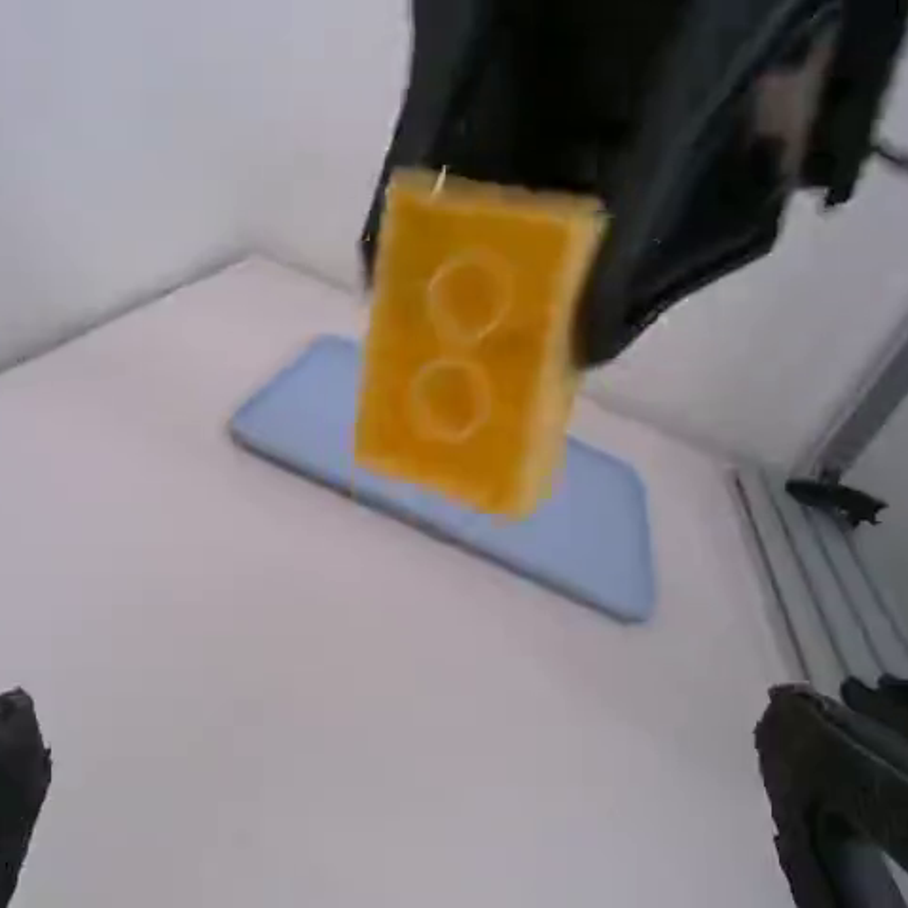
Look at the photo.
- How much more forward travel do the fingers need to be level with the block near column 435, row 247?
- Around 41 millimetres forward.
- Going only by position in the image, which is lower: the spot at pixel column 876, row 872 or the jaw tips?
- The spot at pixel column 876, row 872 is lower in the image.
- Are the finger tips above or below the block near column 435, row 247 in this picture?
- The finger tips appear below the block near column 435, row 247 in the picture.
